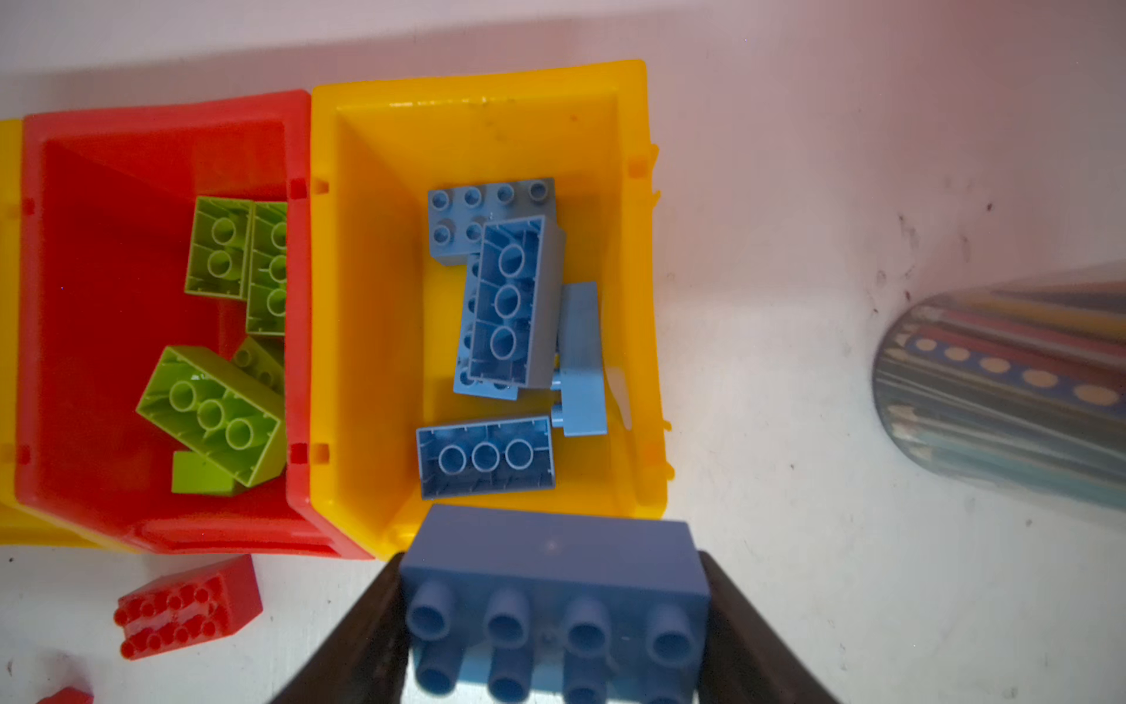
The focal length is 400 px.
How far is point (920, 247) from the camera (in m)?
0.20
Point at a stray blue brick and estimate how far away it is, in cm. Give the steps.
Location: (490, 456)
Opposite edges: (419, 463), (552, 451)
Size in the image = √((552 - 419)² + (463 - 451)²) = 134 px
Real size ≈ 6.4 cm
Depth = focal length × real size / size in the image = 400 × 6.4 / 134 = 19.1 cm
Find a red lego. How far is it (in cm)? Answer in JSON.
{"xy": [193, 607], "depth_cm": 21.0}
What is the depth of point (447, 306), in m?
0.22
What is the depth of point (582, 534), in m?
0.09
